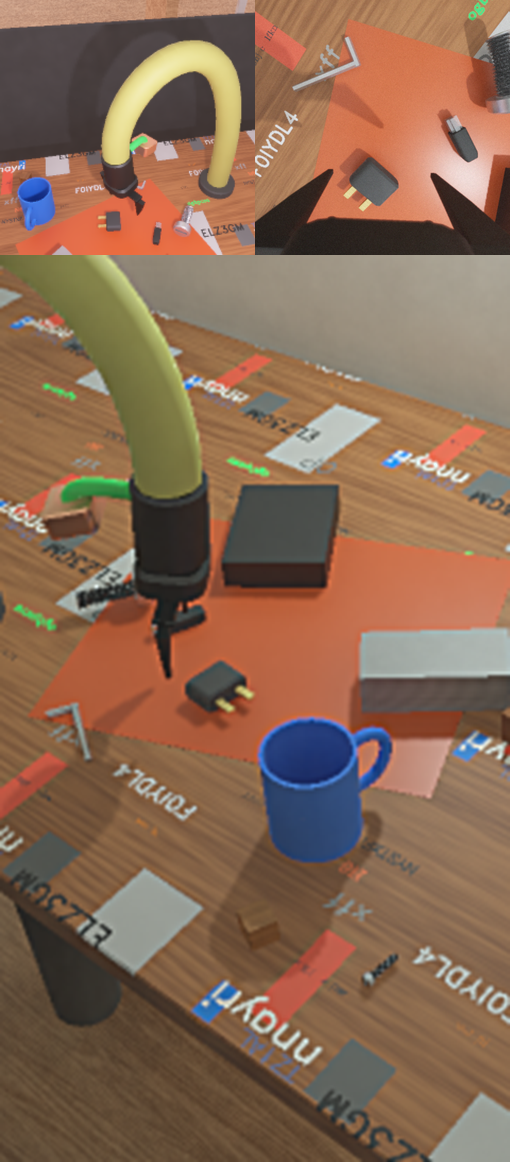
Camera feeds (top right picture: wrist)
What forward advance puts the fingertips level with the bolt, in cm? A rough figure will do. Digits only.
4
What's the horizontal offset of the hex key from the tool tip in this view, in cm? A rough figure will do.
left 5
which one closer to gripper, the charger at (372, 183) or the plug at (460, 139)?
charger
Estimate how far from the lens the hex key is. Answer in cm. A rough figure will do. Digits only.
16
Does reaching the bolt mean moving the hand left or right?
right
